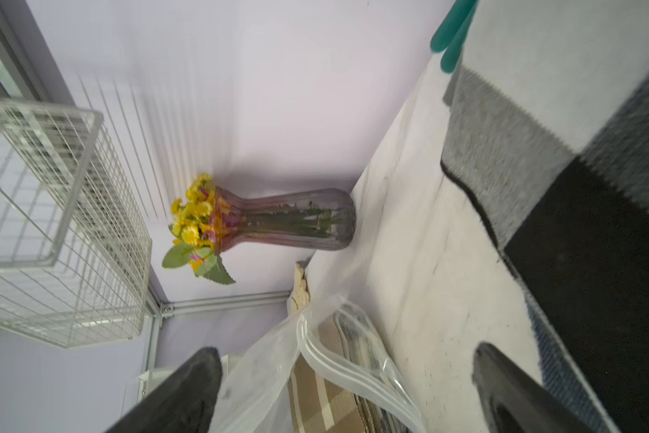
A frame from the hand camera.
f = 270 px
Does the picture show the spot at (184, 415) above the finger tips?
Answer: no
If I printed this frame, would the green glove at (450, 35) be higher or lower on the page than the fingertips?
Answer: higher
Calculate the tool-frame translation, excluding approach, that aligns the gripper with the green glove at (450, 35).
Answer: right: 9.6 cm / up: 10.9 cm
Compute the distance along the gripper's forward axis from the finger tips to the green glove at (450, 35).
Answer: 22.3 cm
